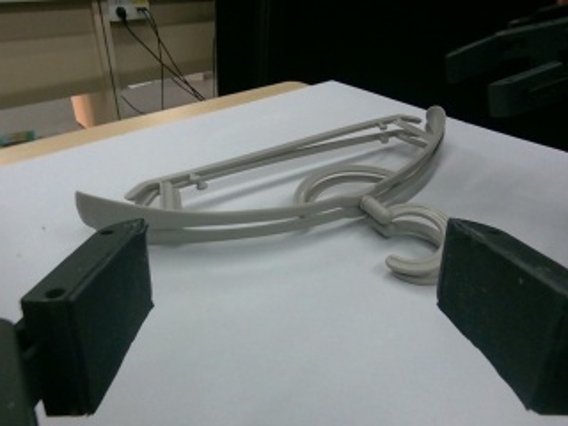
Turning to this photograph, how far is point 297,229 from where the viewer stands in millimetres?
330

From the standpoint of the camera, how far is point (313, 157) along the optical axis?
17.53 inches

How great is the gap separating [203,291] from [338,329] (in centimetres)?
9.4

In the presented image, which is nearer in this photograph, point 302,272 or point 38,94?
point 302,272

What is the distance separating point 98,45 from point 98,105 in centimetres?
32.0

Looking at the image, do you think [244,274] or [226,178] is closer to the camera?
[244,274]

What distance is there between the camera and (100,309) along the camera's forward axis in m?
0.071

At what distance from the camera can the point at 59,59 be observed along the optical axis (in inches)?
57.07

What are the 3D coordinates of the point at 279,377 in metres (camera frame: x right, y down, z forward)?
(-0.003, 0.093, 0.217)

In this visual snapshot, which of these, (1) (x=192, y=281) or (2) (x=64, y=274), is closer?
(2) (x=64, y=274)

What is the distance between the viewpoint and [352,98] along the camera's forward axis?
24.56 inches

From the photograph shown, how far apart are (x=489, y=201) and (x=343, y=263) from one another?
7.28 inches

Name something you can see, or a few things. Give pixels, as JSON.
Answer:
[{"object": "hangers", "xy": [279, 199]}]

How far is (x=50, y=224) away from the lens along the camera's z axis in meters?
0.314

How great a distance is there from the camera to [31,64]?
4.589ft

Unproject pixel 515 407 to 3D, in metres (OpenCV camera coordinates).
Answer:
(0.125, 0.105, 0.213)

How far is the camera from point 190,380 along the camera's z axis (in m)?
0.210

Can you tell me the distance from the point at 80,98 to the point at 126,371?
2.027 m
